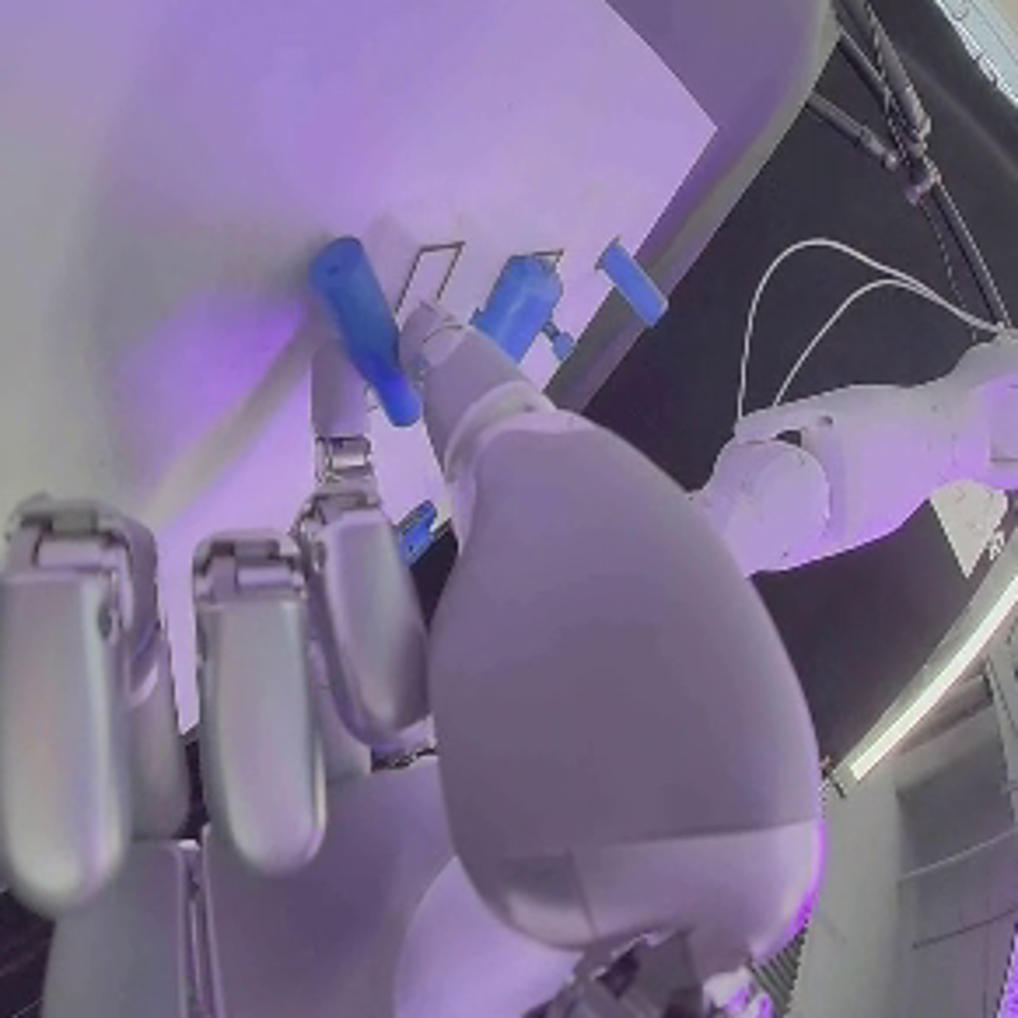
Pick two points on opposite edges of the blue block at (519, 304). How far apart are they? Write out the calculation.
True span ~ 2.0 cm
Endpoints: (494, 289), (548, 321)
Span in pixels = sqrt((548 - 494)**2 + (321 - 289)**2) = 63 px
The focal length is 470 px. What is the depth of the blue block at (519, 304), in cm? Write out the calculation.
Depth = focal length * true span / span in pixels = 470 * 2.0 / 63 = 14.9 cm
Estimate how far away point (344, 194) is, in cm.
9.7
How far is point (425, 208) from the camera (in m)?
0.12
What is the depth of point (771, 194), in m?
0.56
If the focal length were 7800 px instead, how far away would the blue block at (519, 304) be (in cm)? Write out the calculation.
Depth = focal length * true span / span in pixels = 7800 * 2.0 / 63 = 247.6 cm
